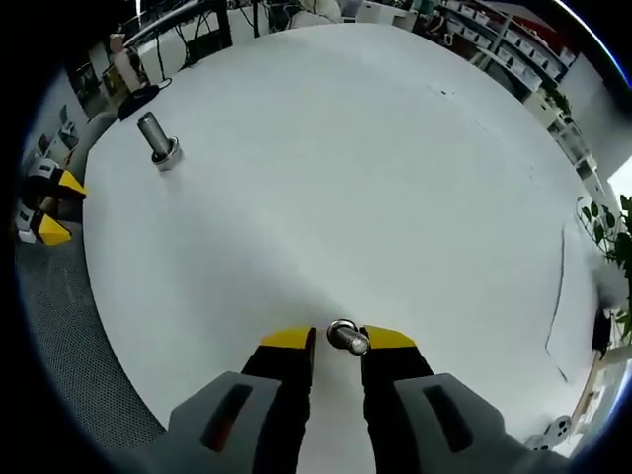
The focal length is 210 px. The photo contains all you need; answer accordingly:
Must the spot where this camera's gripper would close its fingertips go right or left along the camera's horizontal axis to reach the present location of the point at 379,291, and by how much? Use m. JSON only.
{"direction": "right", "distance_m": 0.025}

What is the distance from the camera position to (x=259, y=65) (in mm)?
260

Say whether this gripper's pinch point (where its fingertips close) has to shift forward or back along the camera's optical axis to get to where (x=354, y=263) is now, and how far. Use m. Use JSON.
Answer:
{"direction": "forward", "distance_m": 0.022}

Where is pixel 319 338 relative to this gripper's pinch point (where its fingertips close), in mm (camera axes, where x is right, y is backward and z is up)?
(-17, -1, -13)

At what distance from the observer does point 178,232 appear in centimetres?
14.6

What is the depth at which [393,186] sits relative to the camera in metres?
0.177

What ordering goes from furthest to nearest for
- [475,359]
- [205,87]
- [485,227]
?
[205,87] → [485,227] → [475,359]

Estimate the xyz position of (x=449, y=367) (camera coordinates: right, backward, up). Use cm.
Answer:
(9.8, -12.3, -10.6)

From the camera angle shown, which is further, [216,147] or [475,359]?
[216,147]

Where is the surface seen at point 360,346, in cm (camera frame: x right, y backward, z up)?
(1.4, -7.9, -4.7)

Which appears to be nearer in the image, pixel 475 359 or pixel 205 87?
pixel 475 359

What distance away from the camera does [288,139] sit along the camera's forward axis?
18.9 centimetres

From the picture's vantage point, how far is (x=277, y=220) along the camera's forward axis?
157 mm

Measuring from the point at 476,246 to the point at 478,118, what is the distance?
0.268 meters

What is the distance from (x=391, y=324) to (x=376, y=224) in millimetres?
77

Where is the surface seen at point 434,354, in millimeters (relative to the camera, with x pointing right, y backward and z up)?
(81, -127, -91)

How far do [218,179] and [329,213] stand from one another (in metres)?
0.107

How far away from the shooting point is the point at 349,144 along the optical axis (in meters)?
0.191

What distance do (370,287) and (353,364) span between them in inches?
2.24

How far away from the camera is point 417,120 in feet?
0.723

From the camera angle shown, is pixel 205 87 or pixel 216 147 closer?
pixel 216 147

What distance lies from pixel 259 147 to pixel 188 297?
14.9cm

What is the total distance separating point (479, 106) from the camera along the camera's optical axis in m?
0.282

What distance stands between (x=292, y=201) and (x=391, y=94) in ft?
0.742

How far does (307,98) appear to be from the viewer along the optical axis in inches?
8.62

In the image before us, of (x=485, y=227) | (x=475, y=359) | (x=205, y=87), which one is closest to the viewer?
(x=475, y=359)

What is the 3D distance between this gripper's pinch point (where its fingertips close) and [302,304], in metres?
0.031
